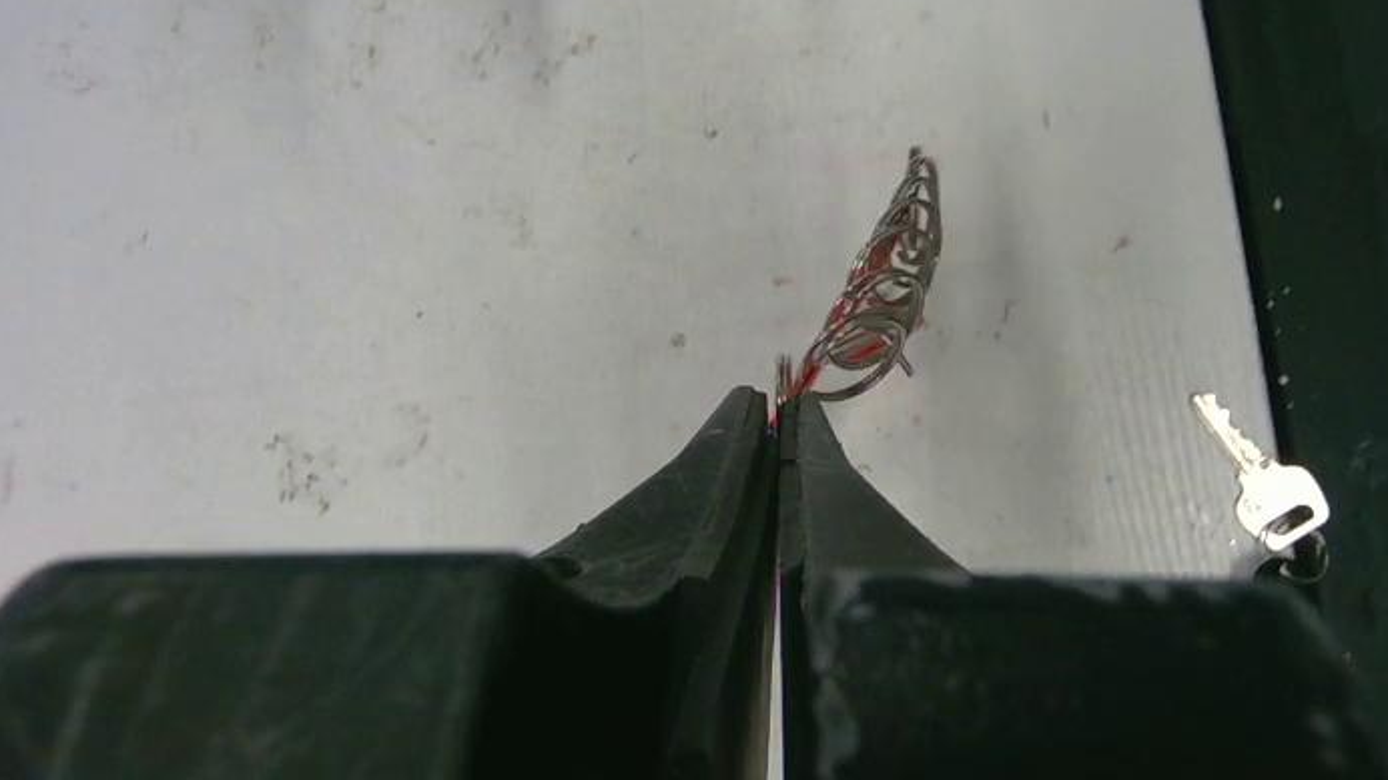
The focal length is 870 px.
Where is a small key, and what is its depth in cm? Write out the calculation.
Location: (1282, 500)
Opposite edges: (1206, 394), (1301, 536)
Size in the image = sqrt((1301 - 1206)^2 + (536 - 394)^2) = 171 px
Real size ≈ 5.1 cm
Distance = focal length * real size / size in the image = 870 * 5.1 / 171 = 25.9 cm
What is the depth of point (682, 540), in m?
0.08
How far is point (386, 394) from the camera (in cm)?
33.1
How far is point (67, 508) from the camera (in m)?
0.35
